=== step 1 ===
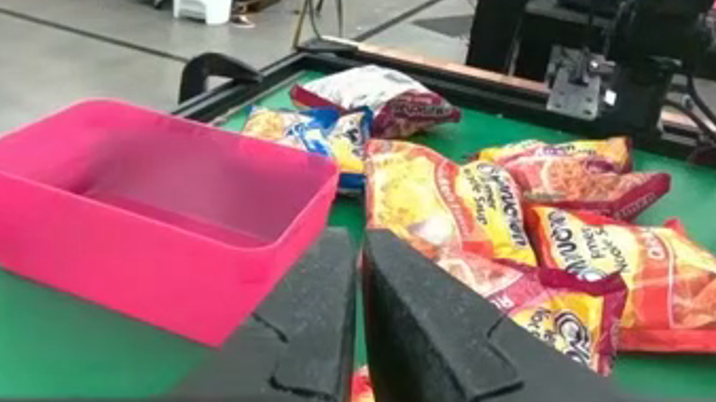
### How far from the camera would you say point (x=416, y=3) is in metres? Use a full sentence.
Point (x=416, y=3) appears at a camera distance of 4.9 m.

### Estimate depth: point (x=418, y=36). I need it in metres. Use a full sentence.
Point (x=418, y=36) appears at a camera distance of 4.2 m.

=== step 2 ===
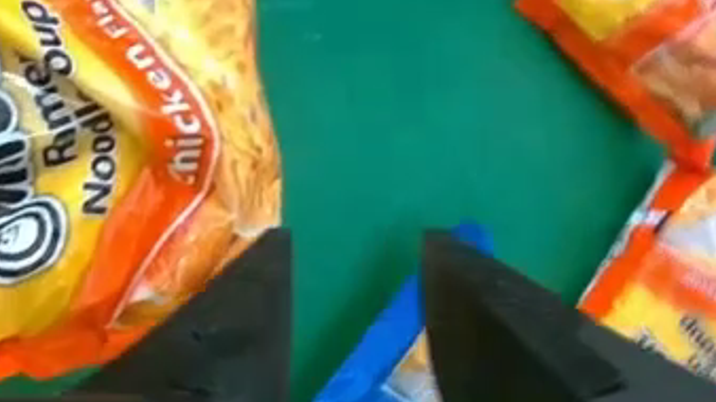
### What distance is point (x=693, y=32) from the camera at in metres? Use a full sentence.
Seen from the camera, point (x=693, y=32) lies at a depth of 0.3 m.

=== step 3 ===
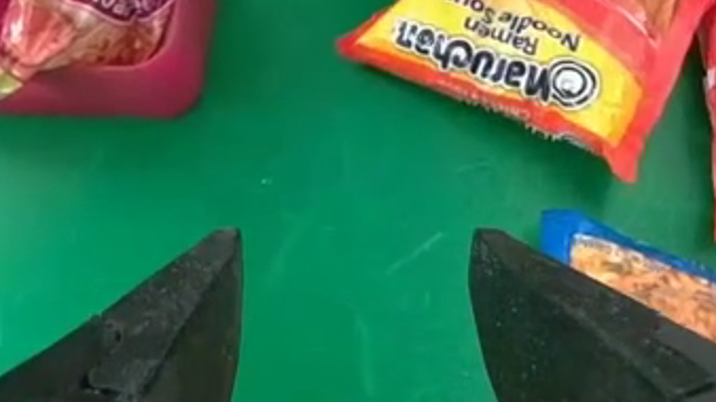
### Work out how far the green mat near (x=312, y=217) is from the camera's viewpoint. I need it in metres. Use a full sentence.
Looking through the camera, the green mat near (x=312, y=217) is about 0.3 m away.

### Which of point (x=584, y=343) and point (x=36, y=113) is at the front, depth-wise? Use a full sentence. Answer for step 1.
Out of point (x=584, y=343) and point (x=36, y=113), closest to the camera is point (x=584, y=343).

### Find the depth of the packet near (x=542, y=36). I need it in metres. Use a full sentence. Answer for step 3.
The packet near (x=542, y=36) lies at roughly 0.3 m from the camera.

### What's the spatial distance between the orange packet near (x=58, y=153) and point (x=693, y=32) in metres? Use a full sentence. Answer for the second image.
From the orange packet near (x=58, y=153) to point (x=693, y=32) it is 0.3 m.

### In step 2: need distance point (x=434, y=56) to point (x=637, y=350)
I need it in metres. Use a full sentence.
Going straight from point (x=434, y=56) to point (x=637, y=350) covers 0.2 m.

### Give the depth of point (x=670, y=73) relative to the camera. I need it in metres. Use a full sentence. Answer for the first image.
The z-distance from the camera to point (x=670, y=73) is 0.7 m.

